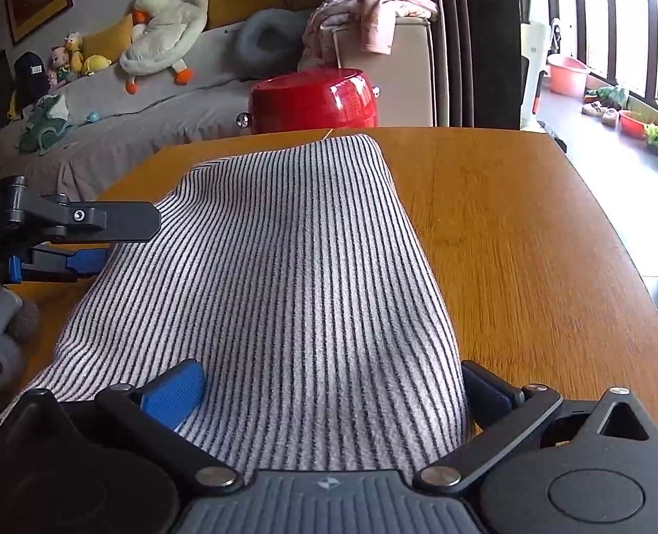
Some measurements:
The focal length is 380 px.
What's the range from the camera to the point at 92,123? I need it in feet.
4.8 ft

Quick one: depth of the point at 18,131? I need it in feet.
5.4 ft

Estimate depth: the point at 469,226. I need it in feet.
0.8 ft

